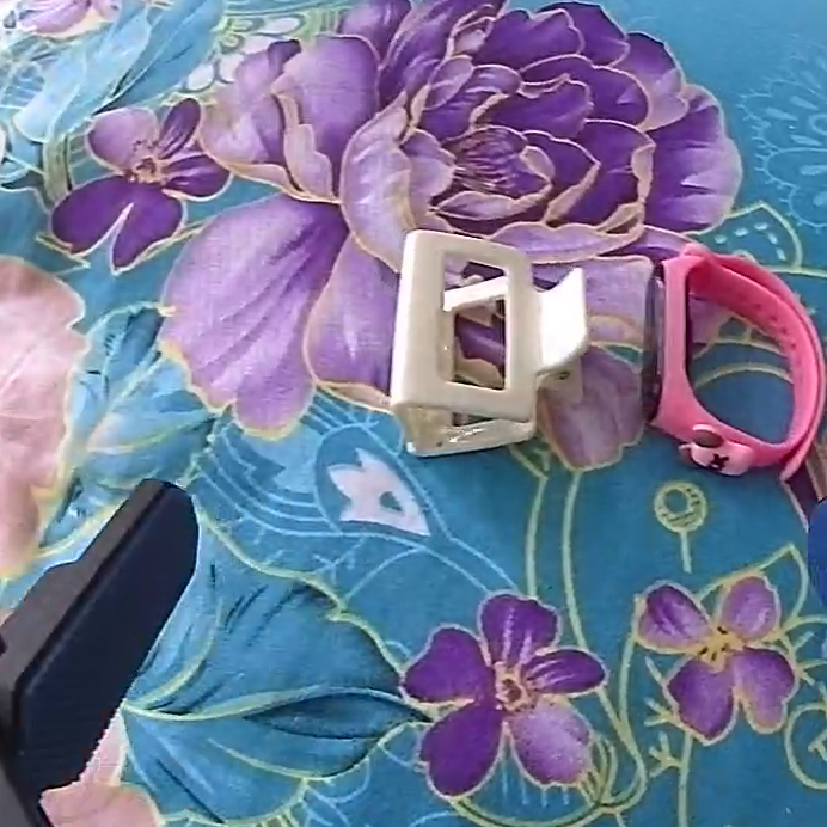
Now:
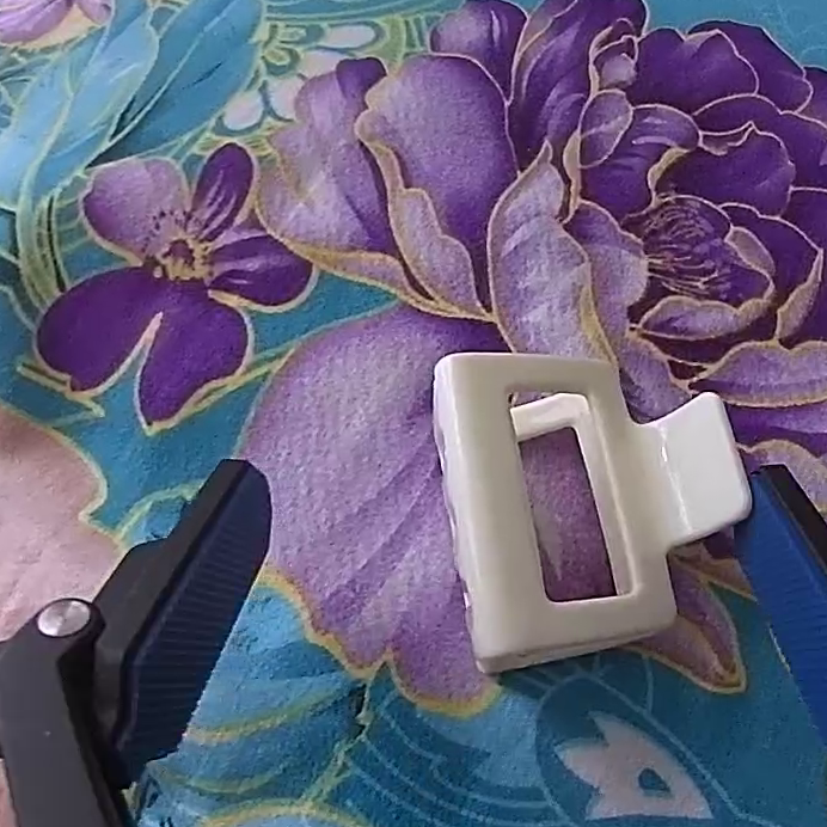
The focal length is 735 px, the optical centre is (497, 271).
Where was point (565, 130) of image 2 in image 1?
[418, 84]
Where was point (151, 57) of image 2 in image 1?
[143, 43]
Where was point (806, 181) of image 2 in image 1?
[600, 115]
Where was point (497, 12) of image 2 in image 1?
[390, 3]
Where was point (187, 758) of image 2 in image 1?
[101, 467]
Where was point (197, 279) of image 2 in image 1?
[157, 182]
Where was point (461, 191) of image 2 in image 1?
[334, 125]
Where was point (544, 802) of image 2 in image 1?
[314, 504]
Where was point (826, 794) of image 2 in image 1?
[524, 540]
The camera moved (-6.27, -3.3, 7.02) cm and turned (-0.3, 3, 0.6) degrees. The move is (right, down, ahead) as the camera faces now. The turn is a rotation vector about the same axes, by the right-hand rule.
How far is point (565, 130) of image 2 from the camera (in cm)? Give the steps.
In image 1: (418, 84)
Lens distortion: small
With the camera's turn undone = (418, 84) rotated by (0.3, -3, -0.6) degrees = (377, 80)
Shift in x = 377 - 565 = -188 px
Pixels from centre = 377 - 497 = -120 px
Depth = (focal length · move right - pixels from centre · move ahead) / shift = (735 · (-6.27) - (-120) · 7.02) / (-188) = (-4608.45 - (-842.4)) / (-188) = -3766.05 / (-188) = 20.0 cm
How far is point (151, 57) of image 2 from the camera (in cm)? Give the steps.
In image 1: (143, 43)
Lens distortion: too large to triangulate
Depth ≈ 20.6 cm
